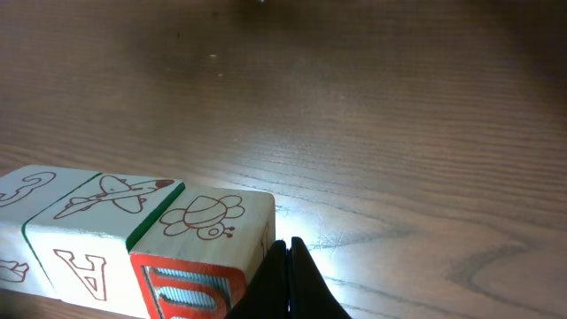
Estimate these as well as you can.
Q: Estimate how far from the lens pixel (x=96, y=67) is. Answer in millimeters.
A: Close to 274 mm.
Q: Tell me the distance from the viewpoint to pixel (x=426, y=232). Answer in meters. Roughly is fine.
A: About 0.24 m from the camera.
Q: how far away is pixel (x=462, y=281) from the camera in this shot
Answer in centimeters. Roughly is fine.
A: I'd estimate 23 cm.
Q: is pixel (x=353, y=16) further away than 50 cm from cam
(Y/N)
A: N
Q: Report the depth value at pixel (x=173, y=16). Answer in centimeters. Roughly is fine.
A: It's roughly 25 cm from the lens.
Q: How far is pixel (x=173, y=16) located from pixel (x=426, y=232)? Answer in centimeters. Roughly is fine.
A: I get 29 cm.
